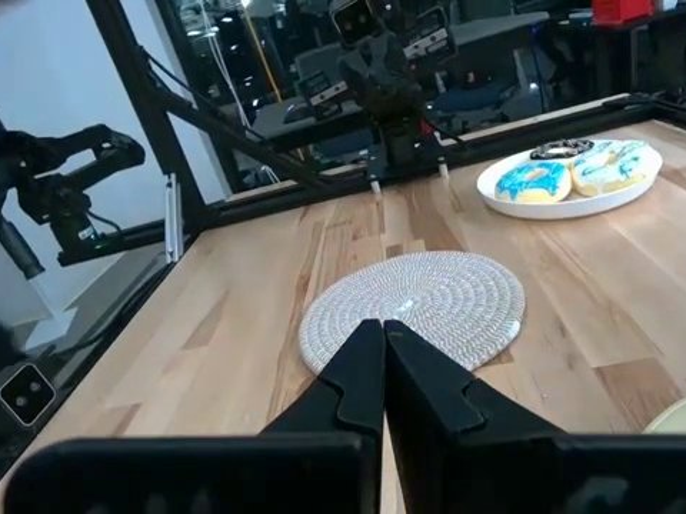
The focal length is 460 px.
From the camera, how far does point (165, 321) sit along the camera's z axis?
532 mm

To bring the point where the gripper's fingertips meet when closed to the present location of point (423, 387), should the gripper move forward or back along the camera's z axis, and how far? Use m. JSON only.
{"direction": "back", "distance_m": 0.037}

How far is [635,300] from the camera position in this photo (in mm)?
343

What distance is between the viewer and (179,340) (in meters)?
0.48

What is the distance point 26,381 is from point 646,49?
2.91 m

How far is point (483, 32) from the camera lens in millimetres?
1147

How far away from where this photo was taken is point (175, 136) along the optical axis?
74.1 centimetres

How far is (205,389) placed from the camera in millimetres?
398

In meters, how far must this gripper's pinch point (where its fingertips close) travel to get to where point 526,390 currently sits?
0.23

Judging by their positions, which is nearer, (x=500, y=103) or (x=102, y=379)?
(x=102, y=379)

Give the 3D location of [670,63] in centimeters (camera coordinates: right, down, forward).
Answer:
(169.7, -100.3, 238.1)

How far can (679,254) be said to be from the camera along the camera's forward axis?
0.38m

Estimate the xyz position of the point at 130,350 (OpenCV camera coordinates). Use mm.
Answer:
(-228, 101, 496)

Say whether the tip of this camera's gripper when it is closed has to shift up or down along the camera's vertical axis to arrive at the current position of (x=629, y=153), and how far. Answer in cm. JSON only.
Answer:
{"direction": "up", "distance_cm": 12.7}

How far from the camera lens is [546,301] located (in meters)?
0.37

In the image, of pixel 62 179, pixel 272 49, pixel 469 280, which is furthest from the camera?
pixel 272 49

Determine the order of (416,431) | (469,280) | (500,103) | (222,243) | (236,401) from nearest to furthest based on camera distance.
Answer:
(416,431) < (236,401) < (469,280) < (222,243) < (500,103)

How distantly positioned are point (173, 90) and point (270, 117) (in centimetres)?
61.6

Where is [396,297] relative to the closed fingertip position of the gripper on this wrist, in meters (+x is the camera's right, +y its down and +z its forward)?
(0.038, 0.018, 0.314)

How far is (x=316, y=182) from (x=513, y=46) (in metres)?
0.68

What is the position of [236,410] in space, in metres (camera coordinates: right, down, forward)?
(-0.083, 0.120, 0.361)

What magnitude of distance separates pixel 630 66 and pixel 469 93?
0.84 metres

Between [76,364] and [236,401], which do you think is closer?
[236,401]

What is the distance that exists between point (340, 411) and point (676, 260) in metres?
0.41

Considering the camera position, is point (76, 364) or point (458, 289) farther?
point (76, 364)

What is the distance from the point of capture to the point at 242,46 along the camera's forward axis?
11.408 feet

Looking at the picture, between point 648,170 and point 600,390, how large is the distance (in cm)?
28.8
